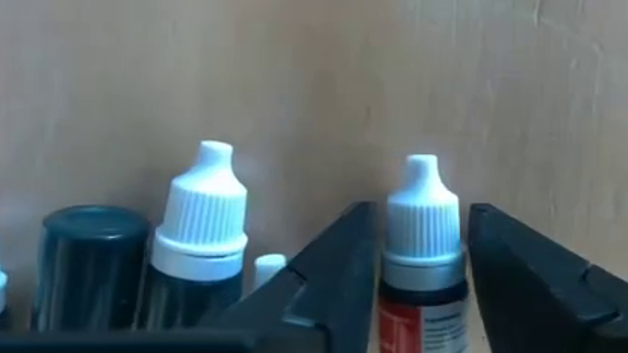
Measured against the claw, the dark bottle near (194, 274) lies left.
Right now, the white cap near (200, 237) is 4.8 centimeters from the gripper tips.
